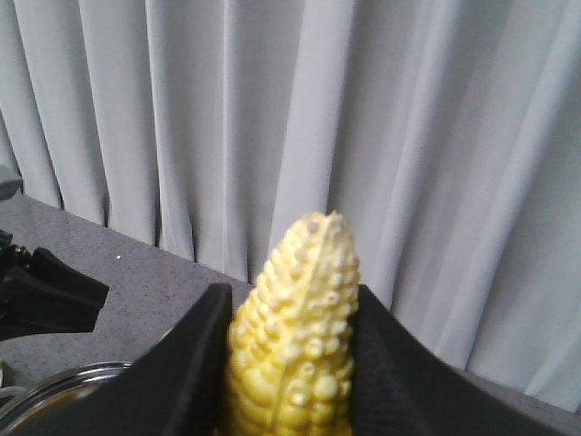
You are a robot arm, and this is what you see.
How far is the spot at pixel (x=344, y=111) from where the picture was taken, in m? 0.592 m
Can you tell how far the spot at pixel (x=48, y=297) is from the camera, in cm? 35.2 cm
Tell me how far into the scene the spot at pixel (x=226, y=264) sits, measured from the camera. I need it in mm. 833 mm
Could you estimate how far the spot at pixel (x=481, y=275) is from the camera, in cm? 60.4 cm
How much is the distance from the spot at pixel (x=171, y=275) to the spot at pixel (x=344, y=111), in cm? 47.0 cm
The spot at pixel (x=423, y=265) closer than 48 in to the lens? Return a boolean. true
